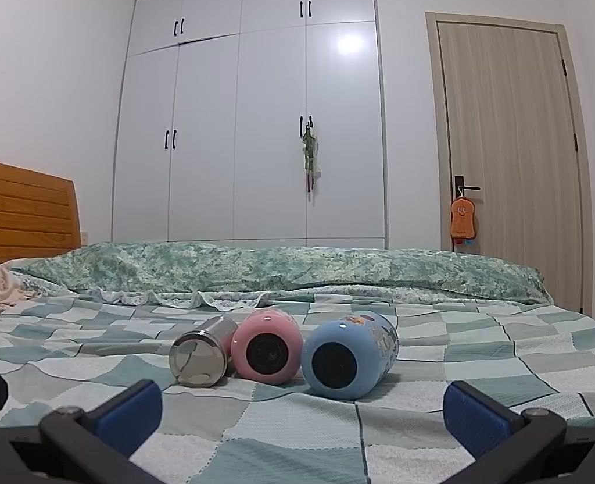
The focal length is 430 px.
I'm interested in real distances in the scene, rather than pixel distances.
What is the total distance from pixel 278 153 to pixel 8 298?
1732 millimetres

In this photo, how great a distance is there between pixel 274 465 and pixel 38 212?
2.140m

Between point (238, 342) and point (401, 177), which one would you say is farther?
point (401, 177)

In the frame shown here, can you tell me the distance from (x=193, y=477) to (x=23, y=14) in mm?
2496

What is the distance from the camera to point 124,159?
107.06 inches

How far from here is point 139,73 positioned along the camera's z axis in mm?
2733

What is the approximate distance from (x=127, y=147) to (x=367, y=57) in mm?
1650

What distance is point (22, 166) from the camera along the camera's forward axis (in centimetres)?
189.4

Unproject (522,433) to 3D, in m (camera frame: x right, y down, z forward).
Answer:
(0.046, 0.038, 0.074)

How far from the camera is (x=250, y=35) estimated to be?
2.579 meters

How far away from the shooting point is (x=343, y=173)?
2418 mm

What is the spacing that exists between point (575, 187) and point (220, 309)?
2159 millimetres

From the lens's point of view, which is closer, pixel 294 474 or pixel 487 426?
pixel 487 426

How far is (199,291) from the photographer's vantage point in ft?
3.773

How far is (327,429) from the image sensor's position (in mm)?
310

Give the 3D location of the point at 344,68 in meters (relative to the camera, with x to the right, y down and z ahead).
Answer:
(0.274, -1.048, 2.450)

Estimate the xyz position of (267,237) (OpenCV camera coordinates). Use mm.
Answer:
(-171, -25, 2480)

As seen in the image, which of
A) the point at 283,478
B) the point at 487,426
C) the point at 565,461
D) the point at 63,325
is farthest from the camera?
the point at 63,325

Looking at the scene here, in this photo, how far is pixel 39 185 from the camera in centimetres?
196.1

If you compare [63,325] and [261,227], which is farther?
[261,227]

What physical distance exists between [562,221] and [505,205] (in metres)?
0.373

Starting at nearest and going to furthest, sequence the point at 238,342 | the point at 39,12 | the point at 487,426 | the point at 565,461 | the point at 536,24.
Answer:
the point at 565,461
the point at 487,426
the point at 238,342
the point at 39,12
the point at 536,24

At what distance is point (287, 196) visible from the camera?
247.1 cm
